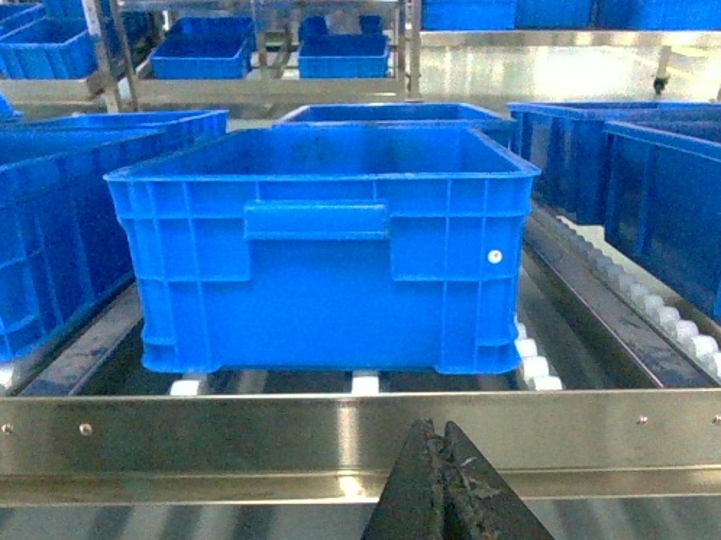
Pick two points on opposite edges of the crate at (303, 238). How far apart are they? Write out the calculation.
Actual size ~ 29.1 cm
Opposite edges: (127, 238), (521, 240)
Apparent size = sqrt((521 - 127)**2 + (240 - 238)**2) = 394 px
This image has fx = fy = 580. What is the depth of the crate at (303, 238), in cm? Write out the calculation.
Depth = focal length * actual size / apparent size = 580 * 29.1 / 394 = 42.8 cm
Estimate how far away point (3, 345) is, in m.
0.485
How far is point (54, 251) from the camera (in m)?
0.535
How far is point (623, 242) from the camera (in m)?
0.796
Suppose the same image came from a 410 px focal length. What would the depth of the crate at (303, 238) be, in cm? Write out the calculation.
Depth = focal length * actual size / apparent size = 410 * 29.1 / 394 = 30.3 cm
